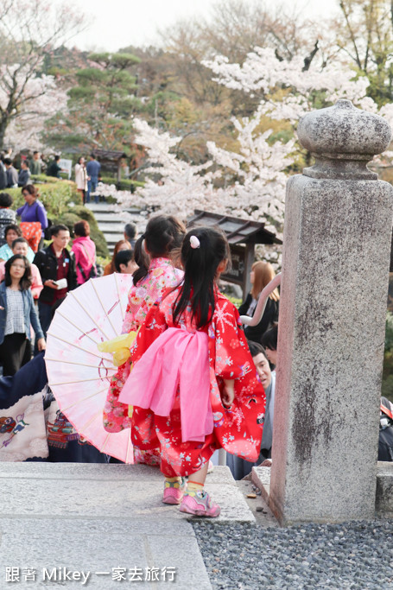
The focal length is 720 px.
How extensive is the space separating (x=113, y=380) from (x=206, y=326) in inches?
29.6

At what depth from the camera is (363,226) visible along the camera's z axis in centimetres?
290

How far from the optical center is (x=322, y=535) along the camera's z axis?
2924 mm

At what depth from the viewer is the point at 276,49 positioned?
25328 millimetres

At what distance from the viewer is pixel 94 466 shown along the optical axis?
12.0 ft

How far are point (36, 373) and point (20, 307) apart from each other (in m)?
2.43

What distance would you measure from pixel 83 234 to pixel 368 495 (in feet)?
20.2

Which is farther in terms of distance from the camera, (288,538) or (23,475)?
(23,475)

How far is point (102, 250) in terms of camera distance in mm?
17594

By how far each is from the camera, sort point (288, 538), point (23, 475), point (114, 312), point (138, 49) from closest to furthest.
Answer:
point (288, 538) < point (23, 475) < point (114, 312) < point (138, 49)

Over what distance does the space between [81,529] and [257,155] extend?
13.3 meters

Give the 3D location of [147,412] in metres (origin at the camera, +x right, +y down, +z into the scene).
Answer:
(-0.23, 0.56, 3.40)

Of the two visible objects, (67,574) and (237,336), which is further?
(237,336)

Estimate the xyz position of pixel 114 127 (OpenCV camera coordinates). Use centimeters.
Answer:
(-337, -688, 2953)

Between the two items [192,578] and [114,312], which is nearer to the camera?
[192,578]

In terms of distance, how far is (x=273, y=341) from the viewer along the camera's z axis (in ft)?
16.3

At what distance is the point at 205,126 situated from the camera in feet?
75.7

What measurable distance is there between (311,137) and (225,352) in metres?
0.97

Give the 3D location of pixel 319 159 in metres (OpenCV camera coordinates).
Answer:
(0.51, -0.56, 2.98)

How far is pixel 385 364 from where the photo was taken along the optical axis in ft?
33.8

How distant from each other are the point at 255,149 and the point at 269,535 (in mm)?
13473

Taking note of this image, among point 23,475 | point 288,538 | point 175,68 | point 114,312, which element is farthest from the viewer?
point 175,68

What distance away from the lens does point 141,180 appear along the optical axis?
98.4ft
